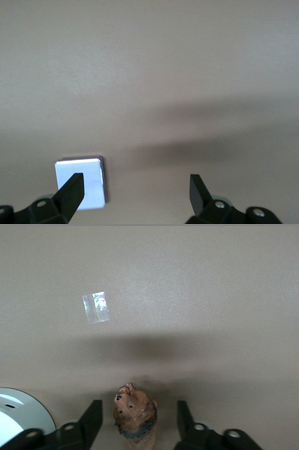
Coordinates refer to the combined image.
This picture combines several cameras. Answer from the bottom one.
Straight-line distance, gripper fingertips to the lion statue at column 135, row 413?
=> 35 mm
